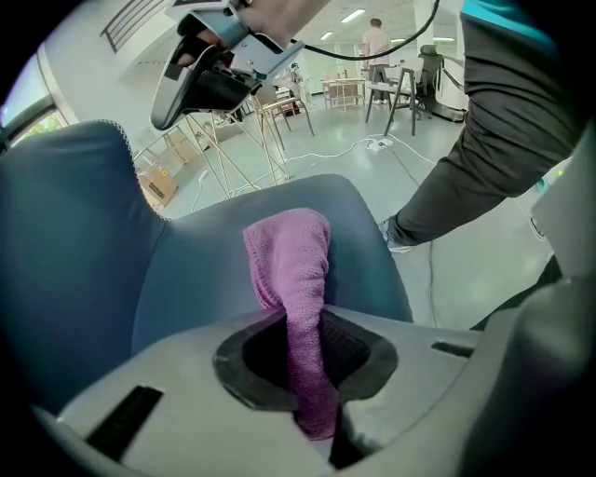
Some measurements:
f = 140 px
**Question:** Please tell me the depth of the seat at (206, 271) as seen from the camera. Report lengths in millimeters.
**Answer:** The seat at (206, 271) sits about 158 mm away.

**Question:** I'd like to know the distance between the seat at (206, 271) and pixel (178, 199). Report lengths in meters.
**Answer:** ~1.807 m

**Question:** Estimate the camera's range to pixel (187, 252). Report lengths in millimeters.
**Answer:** About 182 mm from the camera.

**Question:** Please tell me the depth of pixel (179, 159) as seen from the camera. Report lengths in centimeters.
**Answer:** Close to 207.6 cm.

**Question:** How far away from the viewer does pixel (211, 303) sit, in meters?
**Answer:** The camera is 0.135 m from pixel (211, 303).

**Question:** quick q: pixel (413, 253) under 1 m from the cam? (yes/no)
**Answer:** Yes.

